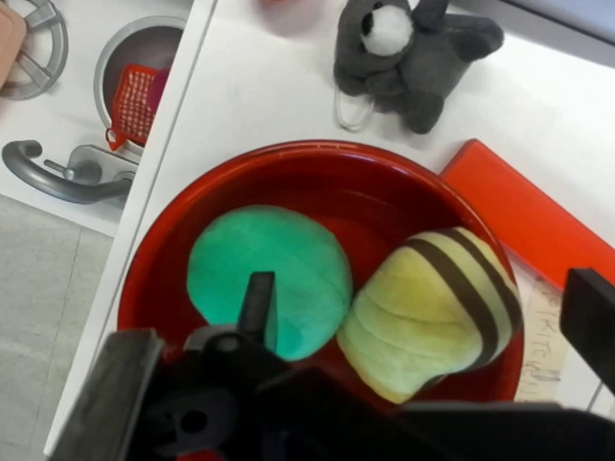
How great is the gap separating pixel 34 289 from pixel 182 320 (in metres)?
1.065

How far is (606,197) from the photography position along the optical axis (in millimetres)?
243

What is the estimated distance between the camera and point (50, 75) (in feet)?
2.043

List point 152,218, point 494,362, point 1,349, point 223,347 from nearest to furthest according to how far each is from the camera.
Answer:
point 223,347, point 494,362, point 152,218, point 1,349

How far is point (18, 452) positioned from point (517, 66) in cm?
136.4

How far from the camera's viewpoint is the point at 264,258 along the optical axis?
0.196 m

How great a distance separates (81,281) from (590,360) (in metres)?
1.145

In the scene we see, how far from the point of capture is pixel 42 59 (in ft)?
2.034

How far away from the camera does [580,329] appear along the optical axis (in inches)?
5.87

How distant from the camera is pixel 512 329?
17.8 centimetres

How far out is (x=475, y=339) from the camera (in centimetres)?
16.9

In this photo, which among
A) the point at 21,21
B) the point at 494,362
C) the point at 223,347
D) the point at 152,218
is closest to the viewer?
the point at 223,347

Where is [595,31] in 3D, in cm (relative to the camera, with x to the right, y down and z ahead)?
(12.9, -8.9, 23.2)

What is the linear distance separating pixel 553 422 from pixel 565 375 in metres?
0.188

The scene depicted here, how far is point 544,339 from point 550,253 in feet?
0.157

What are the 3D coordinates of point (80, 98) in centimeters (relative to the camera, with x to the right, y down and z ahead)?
(-26.6, -15.6, 63.0)

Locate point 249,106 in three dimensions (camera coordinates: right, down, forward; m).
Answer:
(-0.027, -0.058, 0.246)

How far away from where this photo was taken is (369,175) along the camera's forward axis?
0.691 feet

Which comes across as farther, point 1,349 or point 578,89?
point 1,349

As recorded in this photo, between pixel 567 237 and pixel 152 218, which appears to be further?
pixel 152 218

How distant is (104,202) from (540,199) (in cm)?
51.3

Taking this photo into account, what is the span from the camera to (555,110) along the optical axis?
240mm
